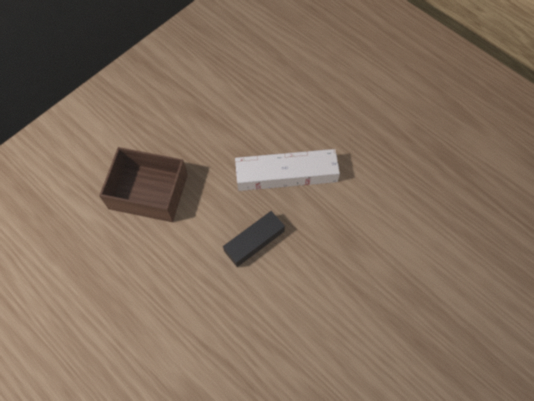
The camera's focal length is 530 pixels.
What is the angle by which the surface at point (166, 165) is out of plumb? 0 deg
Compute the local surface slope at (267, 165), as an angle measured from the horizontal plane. 0 deg
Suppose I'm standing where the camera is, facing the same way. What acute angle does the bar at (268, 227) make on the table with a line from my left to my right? 38 deg
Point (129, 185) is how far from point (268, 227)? 0.218 m
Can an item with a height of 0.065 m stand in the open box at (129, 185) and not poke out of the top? no
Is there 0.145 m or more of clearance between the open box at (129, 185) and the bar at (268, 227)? no
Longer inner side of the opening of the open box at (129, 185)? 0.092 m
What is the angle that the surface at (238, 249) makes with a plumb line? 90 deg
